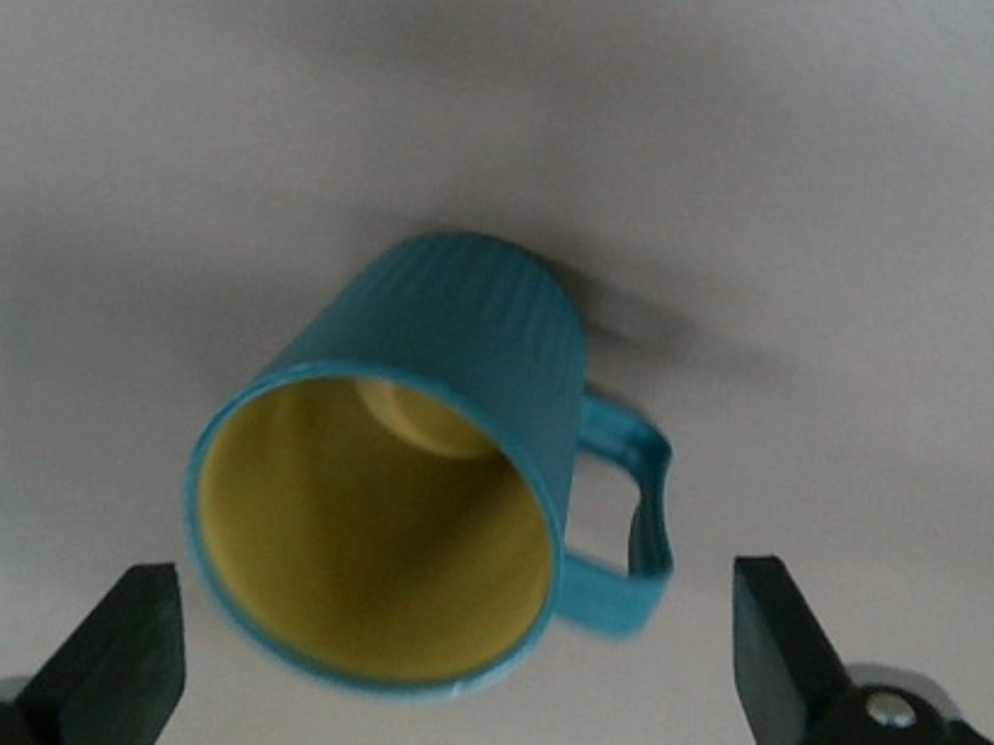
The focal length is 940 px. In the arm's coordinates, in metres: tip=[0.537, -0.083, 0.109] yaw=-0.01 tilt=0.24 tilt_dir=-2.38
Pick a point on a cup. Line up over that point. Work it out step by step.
Cup: pixel (432, 462)
Where the gripper would land: (550, 323)
Error right in the image ≈ -0.036 m
Error up in the image ≈ -0.046 m
Image right, in the arm's axes = (cos(yaw), sin(yaw)) = (cos(-0.01), sin(-0.01)) = (1.000, -0.010)
Image up, in the arm's axes = (-sin(yaw), cos(yaw)) = (0.010, 1.000)
Move = error right × image right + error up × image up = -0.036 × (1.000, -0.010) + (-0.046) × (0.010, 1.000) = (-0.036, -0.046) m
New position = tip + move = (0.537, -0.083) + (-0.036, -0.046) = (0.501, -0.129) m
Length of the move = √((-0.036)² + (-0.046)²) = 0.058 m
Already lined up (within 0.02 m)? 0.058 ≥ 0.02, so no
